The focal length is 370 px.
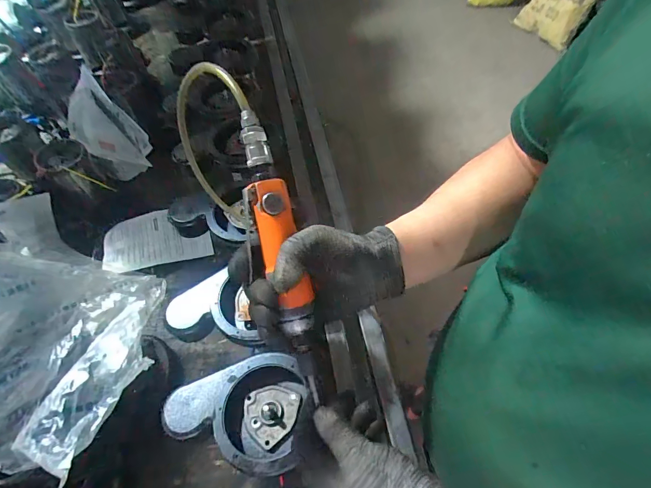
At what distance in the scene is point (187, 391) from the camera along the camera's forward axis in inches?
18.37

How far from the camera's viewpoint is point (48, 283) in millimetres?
486

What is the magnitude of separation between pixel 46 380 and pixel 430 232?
0.495m

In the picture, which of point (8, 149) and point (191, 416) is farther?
point (8, 149)

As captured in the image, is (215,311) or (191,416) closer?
(191,416)

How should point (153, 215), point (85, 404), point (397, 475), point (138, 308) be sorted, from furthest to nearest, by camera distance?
point (153, 215)
point (138, 308)
point (85, 404)
point (397, 475)

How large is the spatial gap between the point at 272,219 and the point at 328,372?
0.155 metres

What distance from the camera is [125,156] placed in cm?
88.7

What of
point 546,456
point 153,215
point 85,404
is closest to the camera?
point 546,456

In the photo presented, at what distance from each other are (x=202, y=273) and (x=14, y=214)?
34.2cm

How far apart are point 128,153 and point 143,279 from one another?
1.522 ft

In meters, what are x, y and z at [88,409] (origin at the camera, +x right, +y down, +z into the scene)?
(-0.271, 0.191, 0.431)

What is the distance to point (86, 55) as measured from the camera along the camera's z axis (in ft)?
3.545

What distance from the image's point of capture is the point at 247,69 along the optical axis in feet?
3.046

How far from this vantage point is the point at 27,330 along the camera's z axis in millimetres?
488

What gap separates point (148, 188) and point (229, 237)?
48.3 cm

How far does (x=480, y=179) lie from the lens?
0.407 m

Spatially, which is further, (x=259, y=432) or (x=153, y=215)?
(x=153, y=215)

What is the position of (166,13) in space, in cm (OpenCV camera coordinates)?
(-56.4, -82.5, 132.2)

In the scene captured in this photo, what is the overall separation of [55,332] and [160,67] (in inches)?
39.47

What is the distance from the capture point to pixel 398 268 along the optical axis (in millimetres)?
366

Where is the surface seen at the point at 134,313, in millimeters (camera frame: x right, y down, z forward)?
(-264, 96, 516)

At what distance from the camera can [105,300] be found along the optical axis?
531 millimetres
